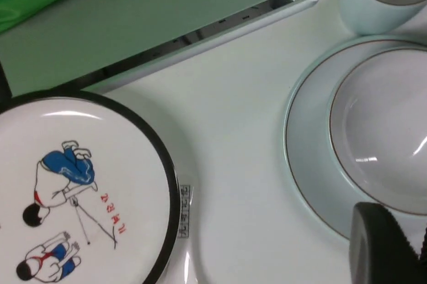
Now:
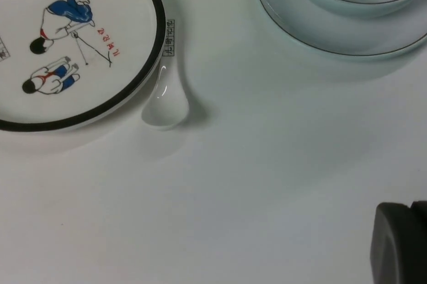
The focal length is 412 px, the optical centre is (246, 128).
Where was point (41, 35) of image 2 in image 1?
[35, 200]
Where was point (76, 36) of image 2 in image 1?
[75, 203]
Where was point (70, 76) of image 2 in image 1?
[70, 259]
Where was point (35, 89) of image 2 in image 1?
[31, 275]
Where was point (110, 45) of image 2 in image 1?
[115, 218]
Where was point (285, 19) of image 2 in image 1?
[316, 196]
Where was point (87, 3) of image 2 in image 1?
[87, 157]
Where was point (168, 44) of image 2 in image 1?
[182, 222]
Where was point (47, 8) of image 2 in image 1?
[41, 162]
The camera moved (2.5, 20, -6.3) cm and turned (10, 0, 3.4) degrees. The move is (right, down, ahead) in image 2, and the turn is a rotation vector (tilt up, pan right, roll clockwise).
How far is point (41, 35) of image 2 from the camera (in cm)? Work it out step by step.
Same point in image 1: (35, 200)
Lens distortion: small
With the camera's turn undone = (35, 200) rotated by (-10, 0, -3.4) degrees = (31, 291)
Parallax in y = 291 - 35 = 256 px
Pixels from centre = 291 - 128 = 163 px
Depth = (focal length * move down - pixels from centre * move ahead) / parallax = (412 * 20 - 163 * (-6.3)) / 256 = (8240 - (-1026.9)) / 256 = 9266.9 / 256 = 36.2 cm
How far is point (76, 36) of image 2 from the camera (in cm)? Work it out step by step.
Same point in image 1: (75, 203)
Lens distortion: small
With the camera's turn undone = (75, 203) rotated by (-10, 0, -3.4) degrees = (73, 291)
Parallax in y = 291 - 36 = 255 px
Pixels from centre = 291 - 128 = 163 px
Depth = (focal length * move down - pixels from centre * move ahead) / parallax = (412 * 20 - 163 * (-6.3)) / 255 = (8240 - (-1026.9)) / 255 = 9266.9 / 255 = 36.3 cm
